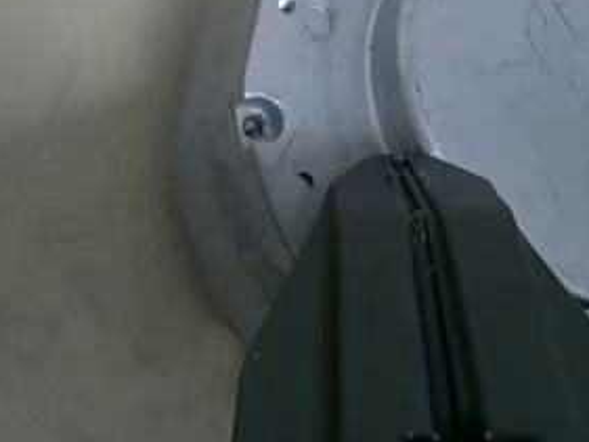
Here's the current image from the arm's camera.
1. Pixel <216, 275> vs pixel <466, 350>: how much deeper into the scene is the first?
5 cm
2. Which one is less deep in the scene, pixel <562, 237> or pixel <407, 271>?
pixel <407, 271>
3. In the actual world, pixel <216, 275> is how far from pixel <527, 116>?
5 cm
